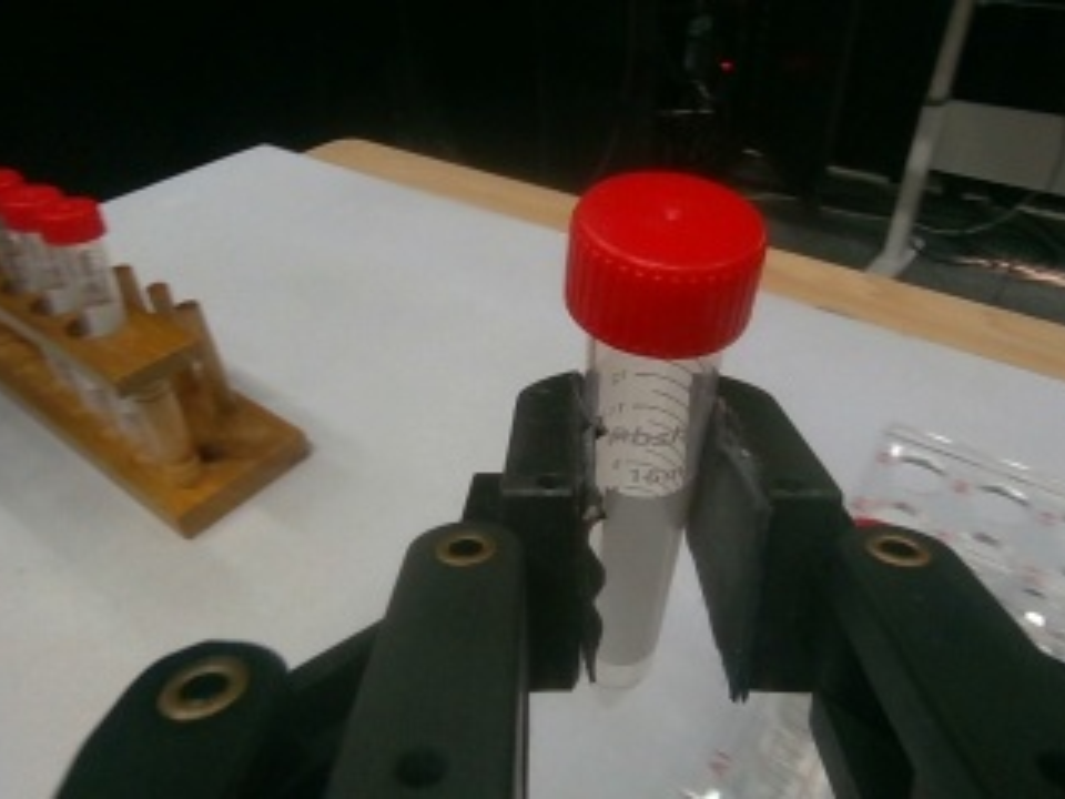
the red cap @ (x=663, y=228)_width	0.017 metres
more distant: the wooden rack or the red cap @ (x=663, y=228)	The wooden rack
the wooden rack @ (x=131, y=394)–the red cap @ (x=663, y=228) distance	0.261 metres
